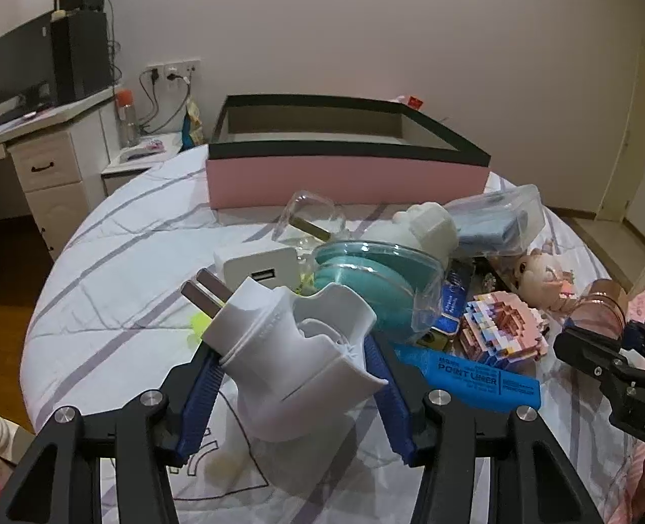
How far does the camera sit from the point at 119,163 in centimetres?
95.4

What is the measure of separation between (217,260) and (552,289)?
0.666 ft

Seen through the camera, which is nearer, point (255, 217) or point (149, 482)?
point (149, 482)

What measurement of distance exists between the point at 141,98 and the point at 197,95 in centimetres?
26.7

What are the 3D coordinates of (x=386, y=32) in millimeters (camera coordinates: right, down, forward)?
(317, -1030, 1104)

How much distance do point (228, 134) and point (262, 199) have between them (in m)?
0.209

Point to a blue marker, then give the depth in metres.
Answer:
[466, 376], 0.129 metres

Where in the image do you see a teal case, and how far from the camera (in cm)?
[375, 278], 13.0 cm

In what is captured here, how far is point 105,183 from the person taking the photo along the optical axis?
932 millimetres

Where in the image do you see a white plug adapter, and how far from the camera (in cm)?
(295, 354), 8.6 cm

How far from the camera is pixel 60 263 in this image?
17.6cm

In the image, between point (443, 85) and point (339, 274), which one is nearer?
point (339, 274)

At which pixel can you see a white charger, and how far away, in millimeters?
(257,268), 147 millimeters

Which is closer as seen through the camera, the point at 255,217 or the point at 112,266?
the point at 112,266

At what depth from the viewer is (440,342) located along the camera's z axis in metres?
0.151

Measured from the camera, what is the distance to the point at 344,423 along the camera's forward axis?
0.406ft

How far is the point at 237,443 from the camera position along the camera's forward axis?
11.1 cm

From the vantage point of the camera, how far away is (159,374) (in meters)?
0.129

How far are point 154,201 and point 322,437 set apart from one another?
9.49 inches

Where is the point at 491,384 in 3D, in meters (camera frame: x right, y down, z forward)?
(0.083, 0.059, 0.126)

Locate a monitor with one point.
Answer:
(17, 71)

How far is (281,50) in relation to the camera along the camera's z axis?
109.2 centimetres
